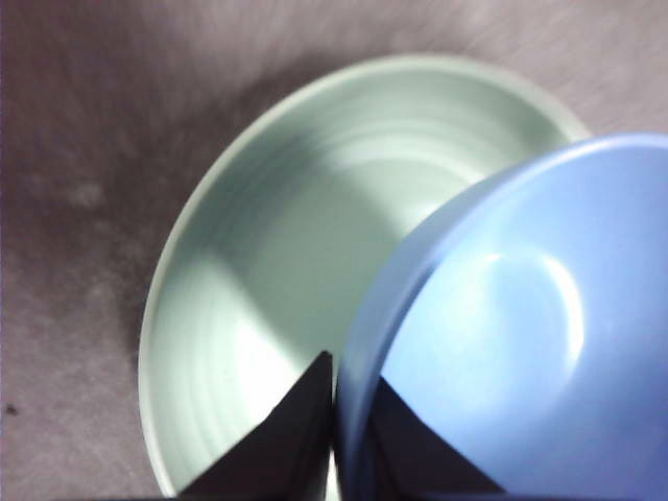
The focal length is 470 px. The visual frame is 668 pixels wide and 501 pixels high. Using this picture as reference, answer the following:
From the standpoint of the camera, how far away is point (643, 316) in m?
0.16

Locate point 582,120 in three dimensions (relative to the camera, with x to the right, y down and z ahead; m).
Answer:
(0.113, -0.061, 0.224)

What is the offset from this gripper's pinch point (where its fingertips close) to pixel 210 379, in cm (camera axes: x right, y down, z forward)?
(-4.5, 1.3, 3.5)

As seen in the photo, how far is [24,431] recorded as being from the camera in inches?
5.82

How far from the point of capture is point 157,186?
0.517ft

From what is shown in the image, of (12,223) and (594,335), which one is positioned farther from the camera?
(594,335)

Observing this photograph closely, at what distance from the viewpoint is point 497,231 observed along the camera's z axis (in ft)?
0.49

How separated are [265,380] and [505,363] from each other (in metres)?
0.08

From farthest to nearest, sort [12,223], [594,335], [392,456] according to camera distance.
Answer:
[594,335] > [12,223] > [392,456]

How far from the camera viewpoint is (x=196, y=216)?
144mm

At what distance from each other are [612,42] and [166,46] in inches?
8.02

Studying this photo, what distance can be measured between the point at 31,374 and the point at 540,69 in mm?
229

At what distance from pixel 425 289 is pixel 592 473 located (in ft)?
0.27

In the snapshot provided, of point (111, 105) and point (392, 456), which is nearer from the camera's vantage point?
point (392, 456)

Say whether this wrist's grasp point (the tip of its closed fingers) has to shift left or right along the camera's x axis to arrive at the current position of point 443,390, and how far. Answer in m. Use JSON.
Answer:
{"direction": "right", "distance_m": 0.033}

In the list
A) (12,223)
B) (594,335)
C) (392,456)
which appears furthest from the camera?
(594,335)

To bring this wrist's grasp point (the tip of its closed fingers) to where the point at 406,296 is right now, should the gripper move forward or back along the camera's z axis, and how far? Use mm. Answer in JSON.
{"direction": "back", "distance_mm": 40}

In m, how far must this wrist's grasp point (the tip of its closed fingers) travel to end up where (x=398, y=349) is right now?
0.03

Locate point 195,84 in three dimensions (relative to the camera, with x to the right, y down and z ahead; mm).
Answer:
(-49, -56, 160)

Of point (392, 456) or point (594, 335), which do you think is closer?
point (392, 456)

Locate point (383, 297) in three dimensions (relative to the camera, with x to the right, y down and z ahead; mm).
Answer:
(8, 9, 93)

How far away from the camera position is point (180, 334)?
0.490 ft

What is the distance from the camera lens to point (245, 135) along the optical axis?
14.6cm

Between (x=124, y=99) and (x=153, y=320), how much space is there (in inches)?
2.82

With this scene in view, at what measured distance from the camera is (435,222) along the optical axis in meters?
0.10

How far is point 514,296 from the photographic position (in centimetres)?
16.2

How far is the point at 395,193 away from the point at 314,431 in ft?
0.38
